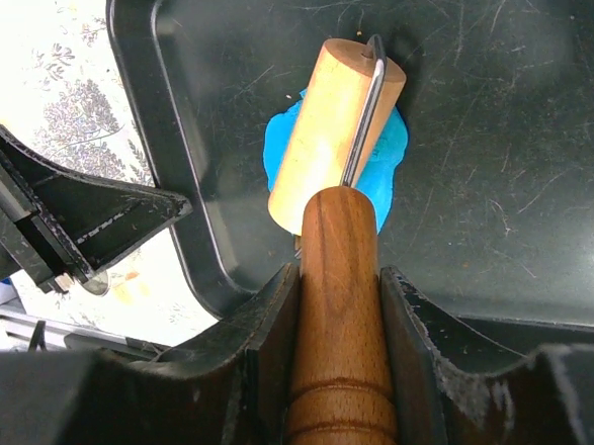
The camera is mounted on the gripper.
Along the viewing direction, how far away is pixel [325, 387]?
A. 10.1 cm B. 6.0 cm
A
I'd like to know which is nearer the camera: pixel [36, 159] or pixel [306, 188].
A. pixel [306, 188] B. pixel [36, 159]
A
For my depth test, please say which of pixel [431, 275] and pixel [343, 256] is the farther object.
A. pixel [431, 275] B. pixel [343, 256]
A
